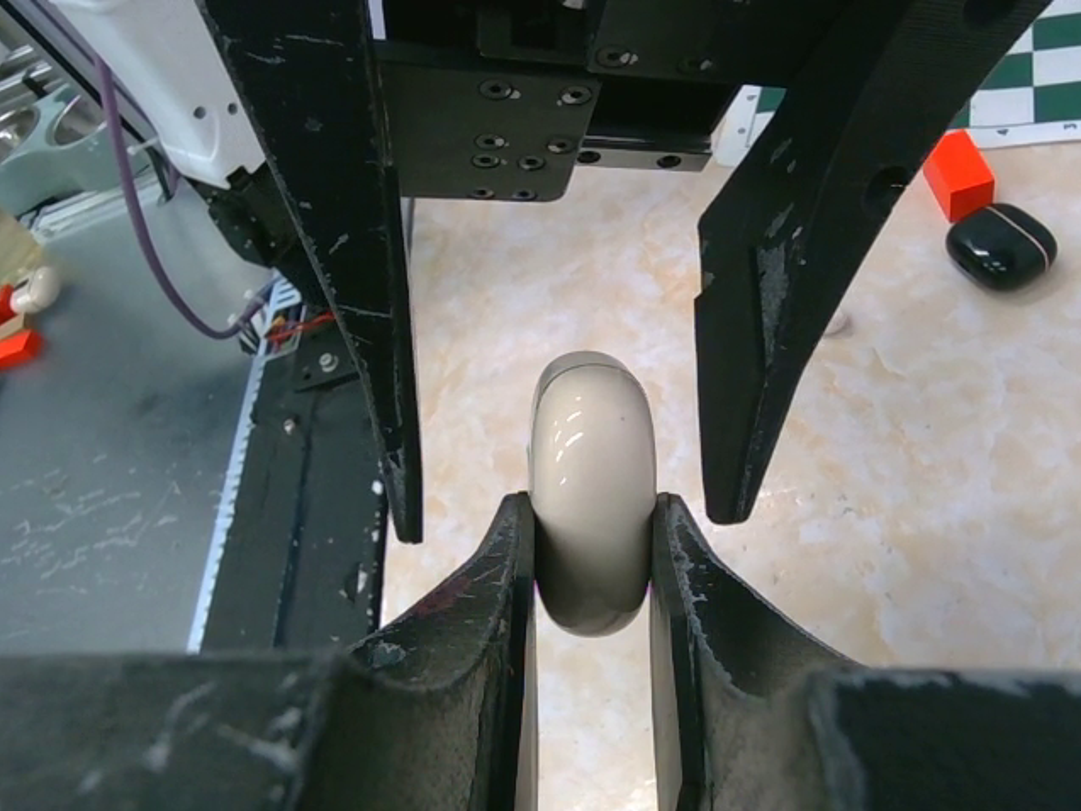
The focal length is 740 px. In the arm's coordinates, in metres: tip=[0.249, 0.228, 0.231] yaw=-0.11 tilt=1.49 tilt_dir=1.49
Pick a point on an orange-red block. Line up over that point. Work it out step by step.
Orange-red block: at (956, 170)
Going straight down, the gripper lands at: (605, 513)
Gap right in the picture ≈ 0.153 m
Gap up in the picture ≈ 0.293 m
Picture right, in the arm's axes = (cos(yaw), sin(yaw)) = (cos(-0.11), sin(-0.11)) = (0.994, -0.110)
Picture up, in the arm's axes = (-sin(yaw), cos(yaw)) = (0.110, 0.994)
Move = gap right × picture right + gap up × picture up = 0.153 × (0.994, -0.110) + 0.293 × (0.110, 0.994) = (0.184, 0.274) m
Target = tip + move = (0.249, 0.228) + (0.184, 0.274) = (0.433, 0.502) m
Length of the move = √(0.184² + 0.274²) = 0.330 m
Lined up already (within 0.02 m)? 0.330 ≥ 0.02, so no
